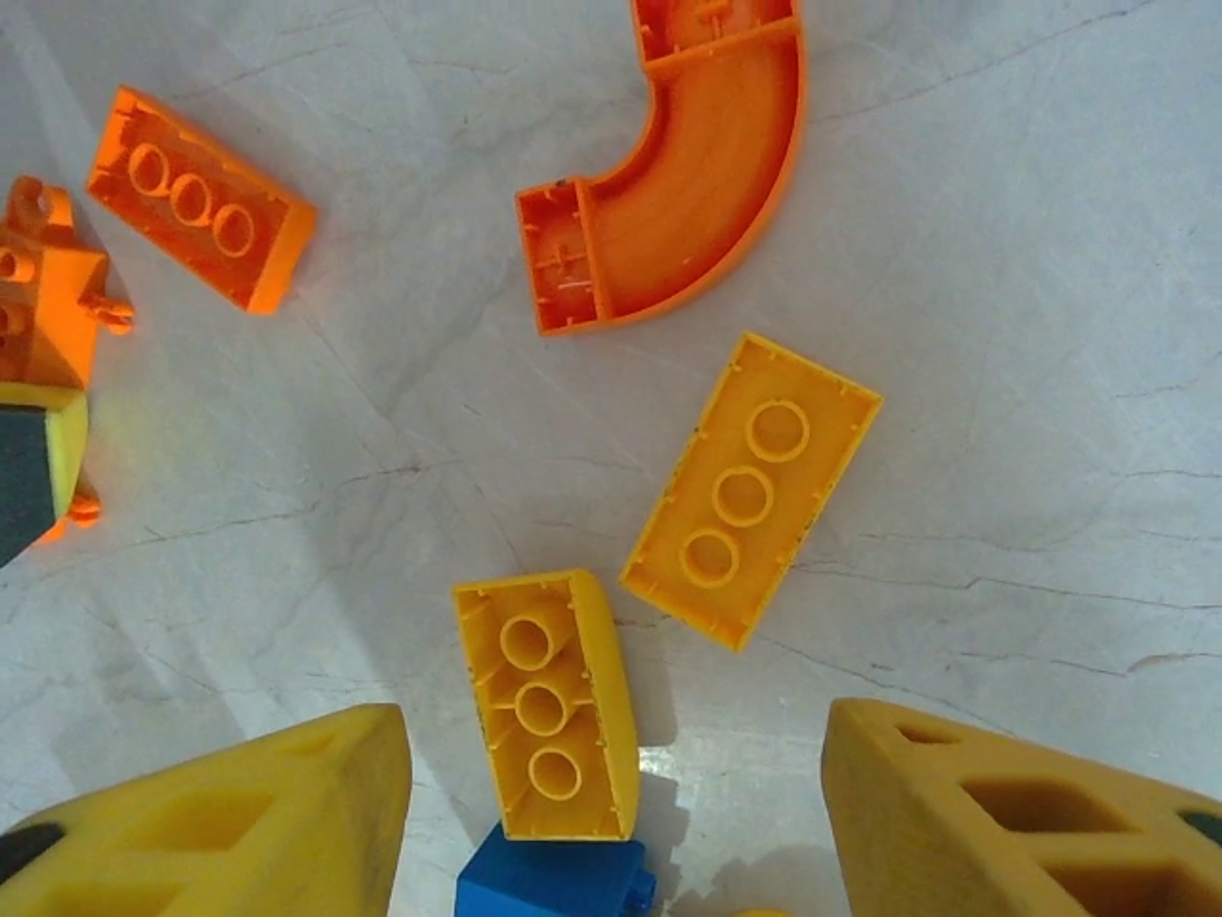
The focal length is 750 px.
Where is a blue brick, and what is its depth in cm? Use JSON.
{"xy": [552, 883], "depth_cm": 17.7}
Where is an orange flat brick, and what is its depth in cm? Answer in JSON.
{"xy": [201, 191], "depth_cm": 19.8}
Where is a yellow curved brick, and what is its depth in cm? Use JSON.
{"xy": [545, 707], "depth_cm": 17.8}
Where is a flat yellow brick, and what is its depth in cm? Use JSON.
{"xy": [749, 488], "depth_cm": 16.3}
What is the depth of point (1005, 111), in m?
0.148
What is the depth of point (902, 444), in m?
0.162
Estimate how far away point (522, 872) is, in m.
0.180
